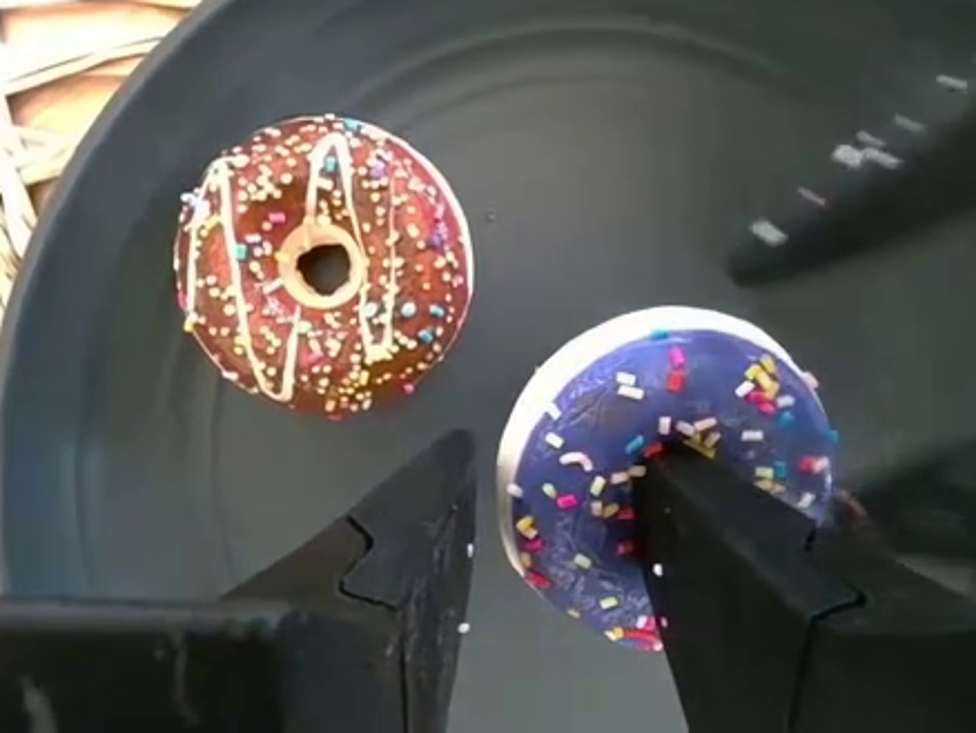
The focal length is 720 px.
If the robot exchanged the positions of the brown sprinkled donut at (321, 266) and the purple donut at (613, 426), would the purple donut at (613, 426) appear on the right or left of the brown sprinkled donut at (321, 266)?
left
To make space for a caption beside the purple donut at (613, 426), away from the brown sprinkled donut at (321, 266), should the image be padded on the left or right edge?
right
